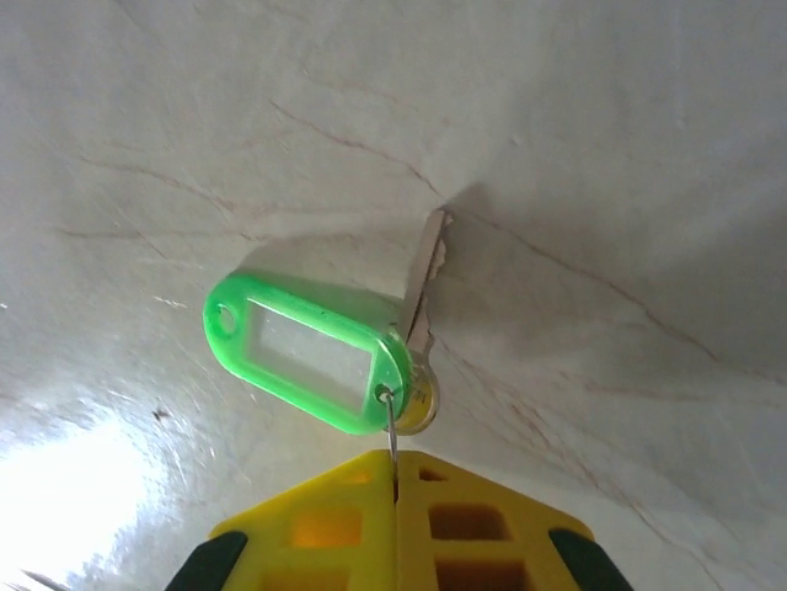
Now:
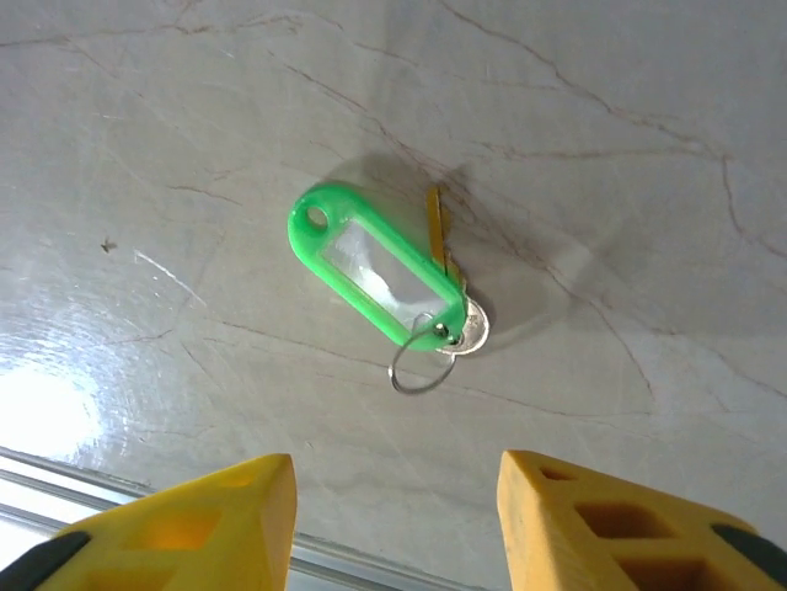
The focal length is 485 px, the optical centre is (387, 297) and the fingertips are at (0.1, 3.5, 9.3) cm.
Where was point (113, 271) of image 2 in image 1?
[163, 437]
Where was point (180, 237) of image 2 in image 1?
[229, 414]
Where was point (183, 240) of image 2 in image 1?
[232, 419]
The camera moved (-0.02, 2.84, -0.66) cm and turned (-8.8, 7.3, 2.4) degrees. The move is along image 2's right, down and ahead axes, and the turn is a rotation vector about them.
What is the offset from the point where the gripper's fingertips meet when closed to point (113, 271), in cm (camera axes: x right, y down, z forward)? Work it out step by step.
Same point in image 1: (163, 437)
Lens distortion: small
Without the rotation = (163, 437) rotated by (8.8, -7.3, -2.4) degrees = (97, 377)
Disparity in y = 377 - 271 = 106 px
Pixels from centre = 377 - 297 = 80 px
Depth = (focal length * move down - pixels from centre * move ahead) / disparity = (485 * 2.84 - 80 * (-0.66)) / 106 = (1377.4 - (-52.8)) / 106 = 1430.2 / 106 = 13.5 cm
Right of the camera = (x - centre x) * depth / focal length = (113 - 387) * 13.5 / 485 = -7.6 cm
Down from the camera = (y - centre y) * depth / focal length = (271 - 297) * 13.5 / 485 = -0.7 cm
From the fingertips = (right, down, depth) - fingertips = (-7.6, -0.7, 13.5) - (0.1, 3.5, 9.3) = (-7.7, -4.2, 4.2) cm
If I closed now, would that point be between the fingertips? no
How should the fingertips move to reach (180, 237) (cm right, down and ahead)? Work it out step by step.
Same point in image 1: (229, 414)
Lens distortion: small
Without the rotation = (229, 414) rotated by (8.8, -7.3, -2.4) degrees = (166, 349)
Disparity in y = 349 - 237 = 112 px
Pixels from centre = 349 - 297 = 52 px
Depth = (focal length * move down - pixels from centre * move ahead) / disparity = (485 * 2.84 - 52 * (-0.66)) / 112 = (1377.4 - (-34.32)) / 112 = 1411.72 / 112 = 12.6 cm
Right of the camera = (x - centre x) * depth / focal length = (180 - 387) * 12.6 / 485 = -5.4 cm
Down from the camera = (y - centre y) * depth / focal length = (237 - 297) * 12.6 / 485 = -1.6 cm
From the fingertips = (right, down, depth) - fingertips = (-5.4, -1.6, 12.6) - (0.1, 3.5, 9.3) = (-5.5, -5.1, 3.3) cm
If I closed now, would that point be between the fingertips? no
